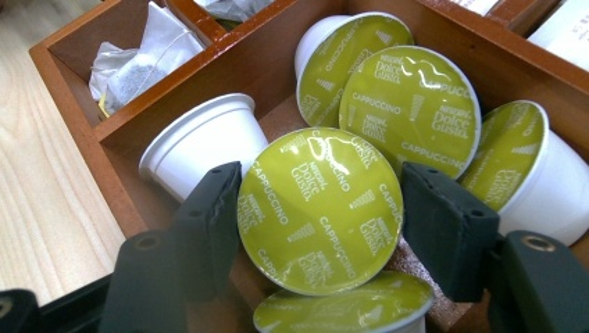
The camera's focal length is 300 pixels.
1. Looking at the picture, what's the actual width of the green CAPPUCCINO lid seen at (320, 200)? In cm, please. Round it.
5 cm.
2. What's the camera depth reading for the wooden organiser box seen at (243, 64)? In cm, please. Round it.
12 cm.
